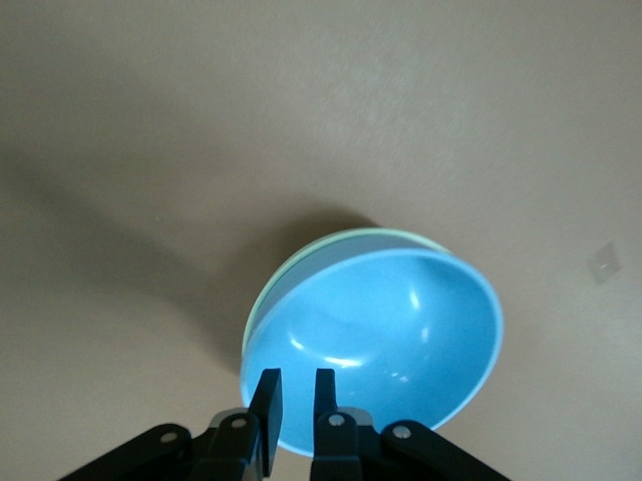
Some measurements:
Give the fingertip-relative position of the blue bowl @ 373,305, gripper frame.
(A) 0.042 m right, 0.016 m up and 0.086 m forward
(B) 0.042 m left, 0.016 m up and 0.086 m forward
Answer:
A
